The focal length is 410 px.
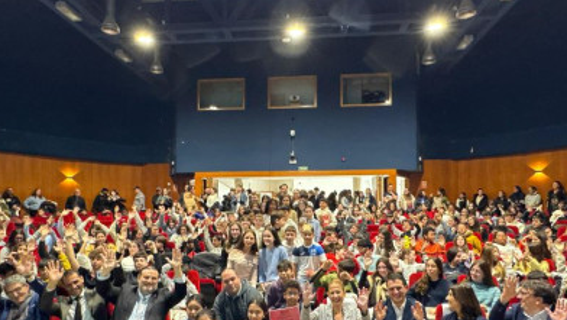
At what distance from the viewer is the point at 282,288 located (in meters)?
3.76

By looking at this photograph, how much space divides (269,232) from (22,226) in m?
5.40

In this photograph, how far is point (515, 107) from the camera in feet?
43.5

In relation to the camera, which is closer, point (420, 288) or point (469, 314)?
point (469, 314)

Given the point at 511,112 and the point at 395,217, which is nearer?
the point at 395,217

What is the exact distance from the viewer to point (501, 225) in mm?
8053

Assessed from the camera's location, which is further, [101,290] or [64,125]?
[64,125]

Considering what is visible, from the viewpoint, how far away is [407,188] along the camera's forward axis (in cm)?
1351

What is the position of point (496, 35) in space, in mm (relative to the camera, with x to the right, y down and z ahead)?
(6574, -3756, 13077)

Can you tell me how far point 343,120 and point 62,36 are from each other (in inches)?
360

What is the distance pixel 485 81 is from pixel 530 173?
11.1 ft

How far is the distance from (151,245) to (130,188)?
33.1 ft

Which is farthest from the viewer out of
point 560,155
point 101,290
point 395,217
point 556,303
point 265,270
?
point 560,155

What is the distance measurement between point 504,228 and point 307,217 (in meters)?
3.57

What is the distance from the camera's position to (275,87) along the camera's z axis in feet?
47.9

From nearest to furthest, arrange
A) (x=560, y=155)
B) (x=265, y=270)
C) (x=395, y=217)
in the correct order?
(x=265, y=270) < (x=395, y=217) < (x=560, y=155)

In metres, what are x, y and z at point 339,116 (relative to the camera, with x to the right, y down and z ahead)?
(1.91, -1.42, 14.26)

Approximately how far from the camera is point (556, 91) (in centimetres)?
1210

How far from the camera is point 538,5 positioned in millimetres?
11634

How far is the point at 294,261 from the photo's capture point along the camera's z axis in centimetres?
501

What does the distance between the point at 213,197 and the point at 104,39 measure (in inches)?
198

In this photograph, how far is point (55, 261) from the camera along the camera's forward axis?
350cm

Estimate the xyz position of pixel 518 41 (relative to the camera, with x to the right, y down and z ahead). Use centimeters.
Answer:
(717, -354, 1293)
